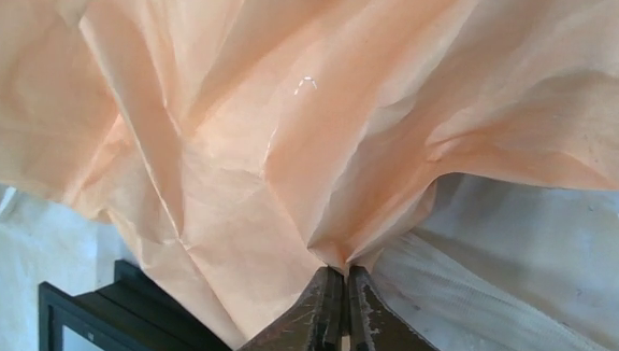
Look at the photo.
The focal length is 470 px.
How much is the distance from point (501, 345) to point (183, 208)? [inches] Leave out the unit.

4.9

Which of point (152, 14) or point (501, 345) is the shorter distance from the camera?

point (501, 345)

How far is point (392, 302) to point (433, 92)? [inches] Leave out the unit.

3.0

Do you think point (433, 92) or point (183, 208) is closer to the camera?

point (433, 92)

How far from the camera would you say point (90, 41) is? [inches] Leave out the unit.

7.1

